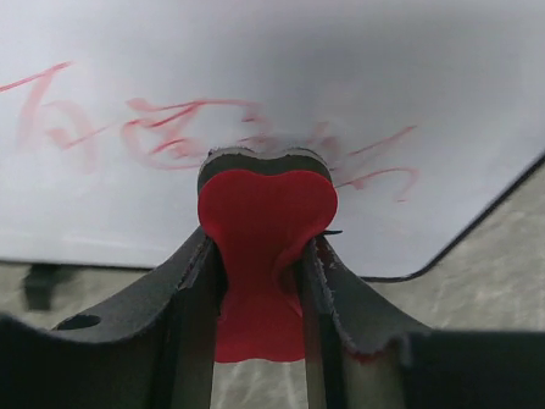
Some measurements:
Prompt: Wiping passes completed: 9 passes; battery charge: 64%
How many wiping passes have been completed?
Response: 9 wiping passes have been completed.

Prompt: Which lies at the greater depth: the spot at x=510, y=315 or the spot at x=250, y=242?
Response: spot at x=510, y=315

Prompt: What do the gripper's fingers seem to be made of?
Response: The gripper's fingers seem to be made of dark plastic or rubber.

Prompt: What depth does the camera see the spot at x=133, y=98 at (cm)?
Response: 15.9

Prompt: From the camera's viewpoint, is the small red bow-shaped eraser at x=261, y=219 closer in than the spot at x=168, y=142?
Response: Yes.

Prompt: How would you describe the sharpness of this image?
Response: Somewhat soft and blurry

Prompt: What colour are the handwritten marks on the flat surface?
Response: Red

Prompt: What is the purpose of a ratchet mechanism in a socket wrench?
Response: It allows the wrench to turn a fastener in one direction while swinging back freely in the other.

